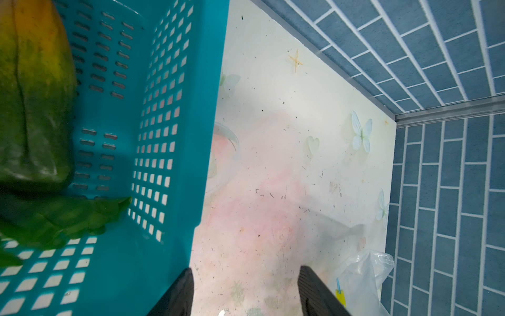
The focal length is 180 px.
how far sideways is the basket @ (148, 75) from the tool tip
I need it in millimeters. left by 94 millimeters
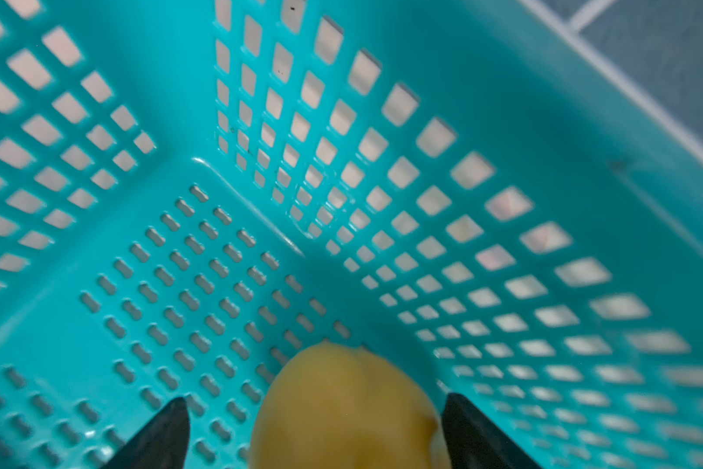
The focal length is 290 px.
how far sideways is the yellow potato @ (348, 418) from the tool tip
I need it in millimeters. right by 11 millimeters
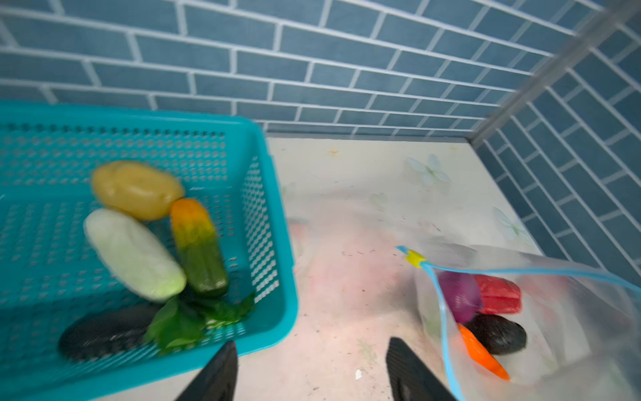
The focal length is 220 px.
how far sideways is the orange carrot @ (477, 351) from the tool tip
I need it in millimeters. right by 229 millimeters
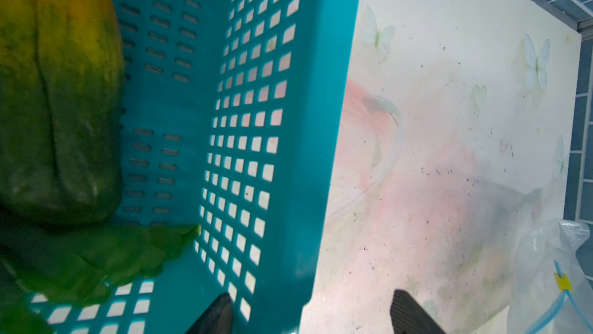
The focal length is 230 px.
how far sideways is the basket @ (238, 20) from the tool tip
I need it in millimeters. left by 45 millimeters
